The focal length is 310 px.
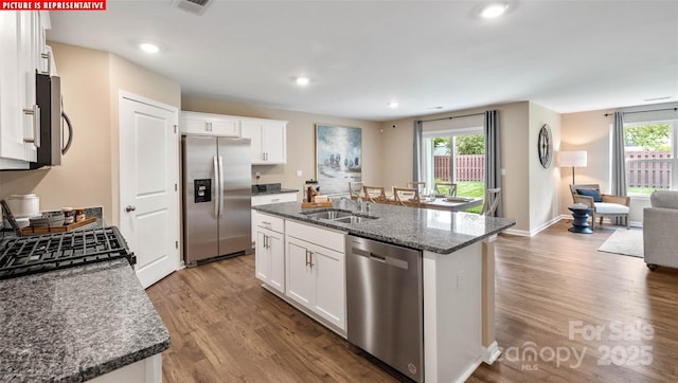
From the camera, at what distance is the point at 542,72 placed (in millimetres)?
3762

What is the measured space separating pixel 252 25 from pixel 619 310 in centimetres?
397

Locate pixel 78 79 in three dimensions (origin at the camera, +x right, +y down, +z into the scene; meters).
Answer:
(-2.36, -1.01, 2.86)

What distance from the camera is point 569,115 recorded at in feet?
23.1

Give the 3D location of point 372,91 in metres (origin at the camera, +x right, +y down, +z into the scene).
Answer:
(0.49, -1.47, 4.62)

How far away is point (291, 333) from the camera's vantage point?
251 centimetres

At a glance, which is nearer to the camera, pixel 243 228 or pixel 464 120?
pixel 243 228

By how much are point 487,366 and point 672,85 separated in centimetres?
520

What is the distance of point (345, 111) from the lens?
6.30 m

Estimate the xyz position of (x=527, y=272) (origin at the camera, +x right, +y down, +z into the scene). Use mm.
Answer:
(2272, 979, 3801)

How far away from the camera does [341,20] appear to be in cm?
239

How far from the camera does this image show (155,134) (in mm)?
3621

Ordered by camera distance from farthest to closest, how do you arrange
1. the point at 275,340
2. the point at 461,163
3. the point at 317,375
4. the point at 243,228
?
the point at 461,163
the point at 243,228
the point at 275,340
the point at 317,375

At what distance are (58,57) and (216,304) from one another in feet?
8.57

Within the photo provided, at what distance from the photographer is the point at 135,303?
39.3 inches

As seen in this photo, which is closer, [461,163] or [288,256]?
[288,256]

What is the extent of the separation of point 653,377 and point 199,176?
15.1 ft

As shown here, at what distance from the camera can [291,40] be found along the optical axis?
2.77m

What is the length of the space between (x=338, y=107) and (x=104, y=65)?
364 centimetres

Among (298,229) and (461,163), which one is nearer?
(298,229)

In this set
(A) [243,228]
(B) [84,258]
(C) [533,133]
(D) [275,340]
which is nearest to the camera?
(B) [84,258]

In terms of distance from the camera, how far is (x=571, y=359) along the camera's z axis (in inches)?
84.7

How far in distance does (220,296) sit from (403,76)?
328 cm
